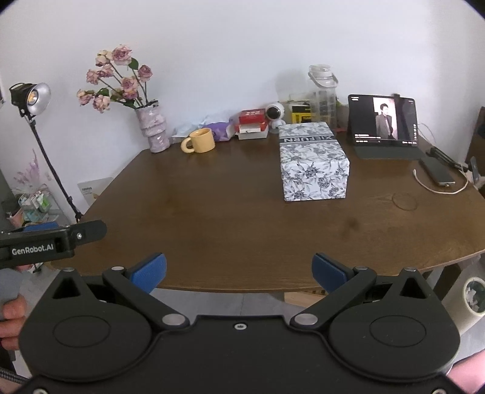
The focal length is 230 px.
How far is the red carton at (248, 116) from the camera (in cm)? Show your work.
True span ≈ 10.4 cm
Edge pixels: (239, 117), (265, 115)
Apparent span = √((265 − 239)² + (117 − 115)²) = 26 px
Distance from the camera = focal length × true span ÷ apparent span = 230 × 10.4 ÷ 26 = 92.0 cm
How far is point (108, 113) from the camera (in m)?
1.021
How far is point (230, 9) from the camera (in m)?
0.677
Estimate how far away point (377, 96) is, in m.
0.637
